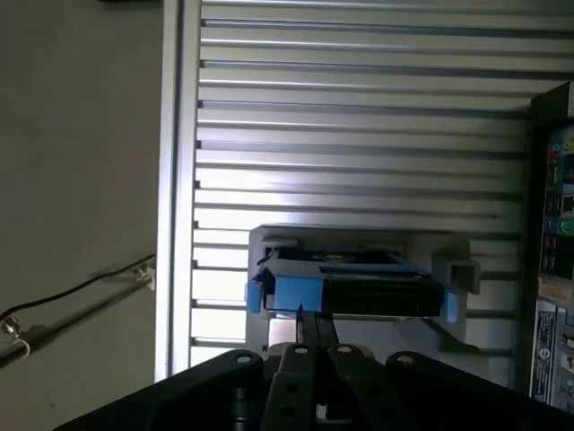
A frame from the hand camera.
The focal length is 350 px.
What's the range from the camera to pixel (48,241) in centimetres? Roughly is fine.
Answer: 117
depth from camera for pixel (372,329)
Answer in centimetres. Roughly is fine.
Answer: 32
Checking: how far is pixel (169,222) from my camera right now in centimetres? Roughly is fine.
Answer: 35
Estimate the distance from the camera to pixel (355,383). Answer in centimetres. Roughly is fine.
Answer: 9
Tell me the distance from the camera to pixel (336,170). Answer in centimetres. Roughly is fine.
Answer: 35
Tell me if pixel (124,153) is farther away than pixel (472,175).
Answer: Yes
